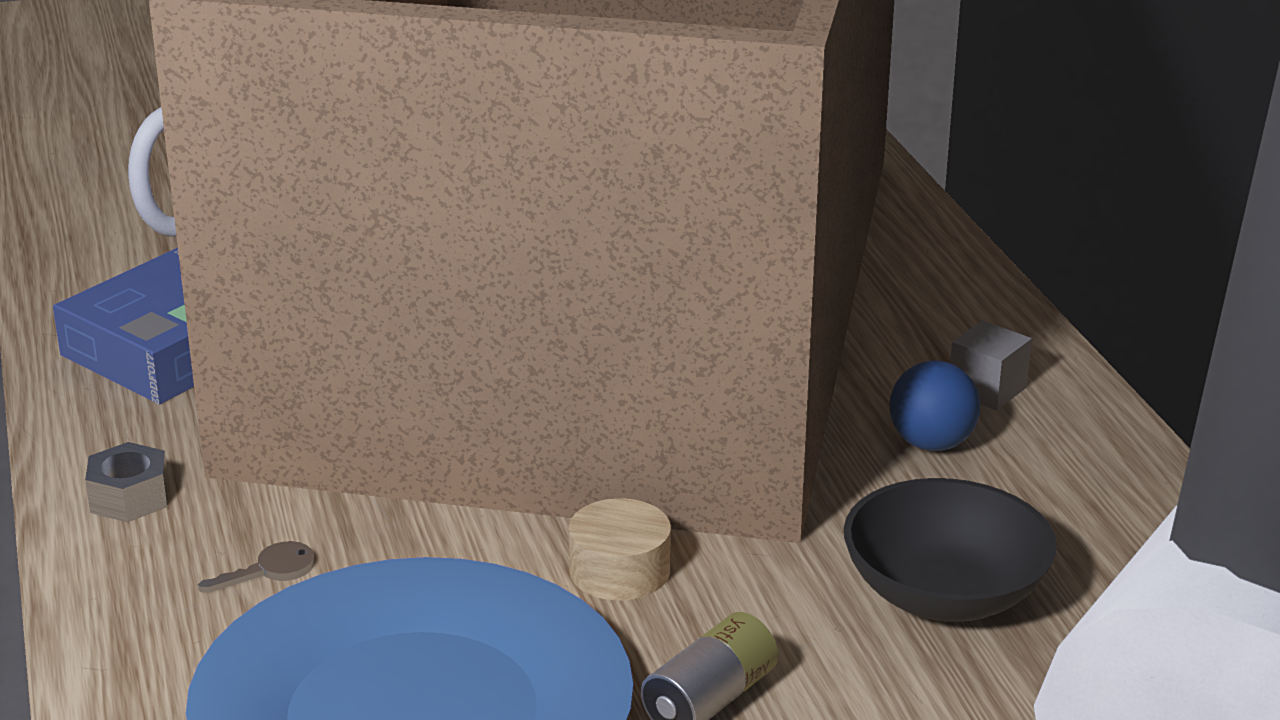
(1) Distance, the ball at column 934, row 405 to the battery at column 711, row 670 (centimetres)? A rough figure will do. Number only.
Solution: 20
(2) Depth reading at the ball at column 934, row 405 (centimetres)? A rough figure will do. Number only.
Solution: 94
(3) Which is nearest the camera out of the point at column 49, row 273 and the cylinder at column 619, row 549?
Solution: cylinder at column 619, row 549
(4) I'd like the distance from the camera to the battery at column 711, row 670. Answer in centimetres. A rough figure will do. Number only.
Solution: 79
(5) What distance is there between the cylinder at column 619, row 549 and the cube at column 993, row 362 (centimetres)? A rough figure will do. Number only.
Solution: 22
